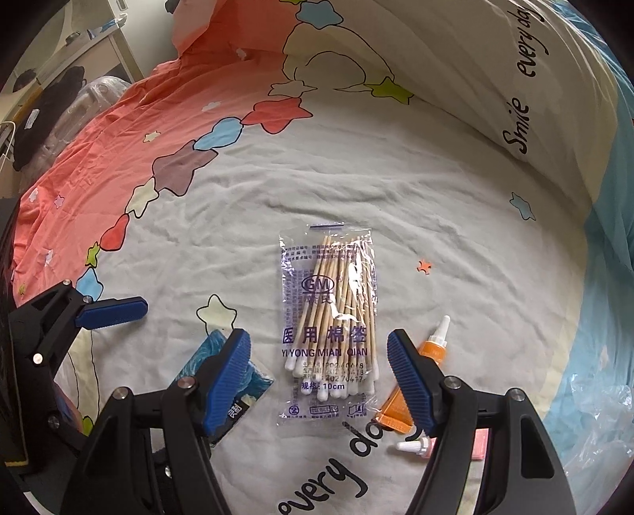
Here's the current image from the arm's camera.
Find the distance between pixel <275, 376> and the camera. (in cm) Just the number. 13.7
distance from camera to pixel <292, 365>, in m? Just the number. 0.133
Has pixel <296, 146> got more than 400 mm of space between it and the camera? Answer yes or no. no
